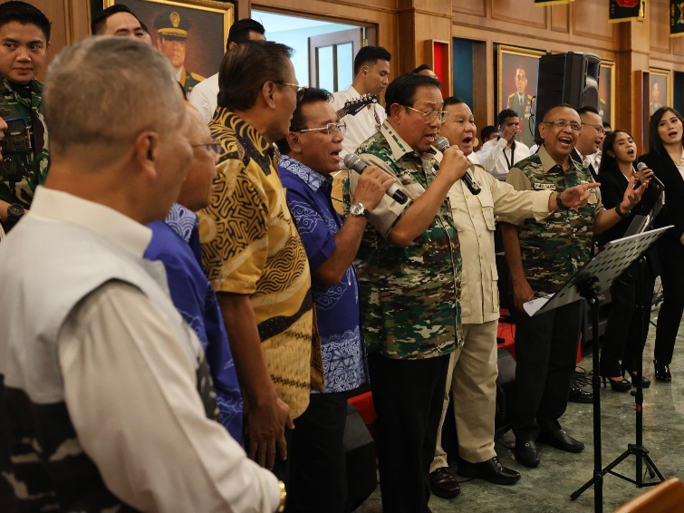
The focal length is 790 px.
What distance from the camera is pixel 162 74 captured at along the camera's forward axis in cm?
97

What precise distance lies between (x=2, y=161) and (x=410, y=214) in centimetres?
131

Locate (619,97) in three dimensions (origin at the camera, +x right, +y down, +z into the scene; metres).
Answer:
(3.85, -2.21, 10.81)

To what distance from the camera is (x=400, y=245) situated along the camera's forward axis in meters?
2.50

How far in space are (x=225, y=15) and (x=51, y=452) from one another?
5194 mm

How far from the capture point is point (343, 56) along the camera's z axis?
776 cm

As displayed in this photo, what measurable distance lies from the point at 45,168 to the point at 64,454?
1.92 meters

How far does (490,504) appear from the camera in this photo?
9.87ft

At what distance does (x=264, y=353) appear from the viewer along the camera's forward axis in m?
1.90

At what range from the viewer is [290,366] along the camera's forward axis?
194 cm

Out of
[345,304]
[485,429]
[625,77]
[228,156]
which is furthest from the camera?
[625,77]

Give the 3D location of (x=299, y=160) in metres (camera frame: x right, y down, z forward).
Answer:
(-0.12, -0.27, 2.29)

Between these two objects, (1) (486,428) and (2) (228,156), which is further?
(1) (486,428)

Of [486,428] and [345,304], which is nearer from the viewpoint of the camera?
[345,304]

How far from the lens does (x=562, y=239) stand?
11.4ft

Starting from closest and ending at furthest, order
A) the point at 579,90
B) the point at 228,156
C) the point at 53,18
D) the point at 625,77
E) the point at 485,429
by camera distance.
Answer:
1. the point at 228,156
2. the point at 485,429
3. the point at 53,18
4. the point at 579,90
5. the point at 625,77

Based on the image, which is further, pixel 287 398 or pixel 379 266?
pixel 379 266

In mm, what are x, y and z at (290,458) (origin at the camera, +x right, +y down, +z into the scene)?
(-137, 539, 2130)

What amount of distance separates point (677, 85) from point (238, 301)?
42.0 feet

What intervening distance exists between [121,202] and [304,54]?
8312 millimetres

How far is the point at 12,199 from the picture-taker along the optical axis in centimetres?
260

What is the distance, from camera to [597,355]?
9.38ft

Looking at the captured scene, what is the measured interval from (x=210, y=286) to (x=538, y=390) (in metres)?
2.39
